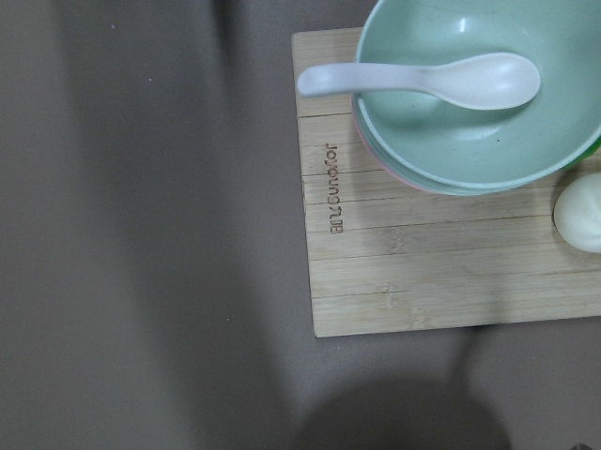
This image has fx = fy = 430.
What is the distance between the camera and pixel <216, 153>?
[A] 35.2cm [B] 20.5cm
[A]
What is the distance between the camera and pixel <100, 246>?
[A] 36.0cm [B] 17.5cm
[A]
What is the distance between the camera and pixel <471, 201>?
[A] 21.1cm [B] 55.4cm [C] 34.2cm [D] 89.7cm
[C]
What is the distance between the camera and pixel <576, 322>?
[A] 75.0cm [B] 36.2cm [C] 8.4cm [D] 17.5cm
[B]
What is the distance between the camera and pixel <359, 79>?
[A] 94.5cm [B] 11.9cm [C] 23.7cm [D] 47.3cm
[C]
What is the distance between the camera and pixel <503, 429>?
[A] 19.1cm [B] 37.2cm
[B]
